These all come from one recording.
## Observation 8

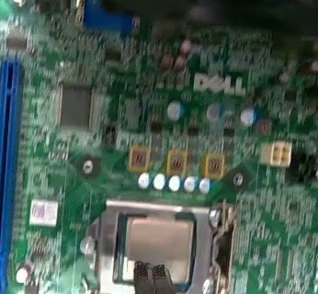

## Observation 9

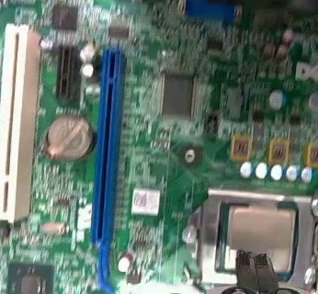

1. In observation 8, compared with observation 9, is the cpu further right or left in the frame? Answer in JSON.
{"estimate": "left"}
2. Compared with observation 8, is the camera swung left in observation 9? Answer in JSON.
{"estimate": "yes"}
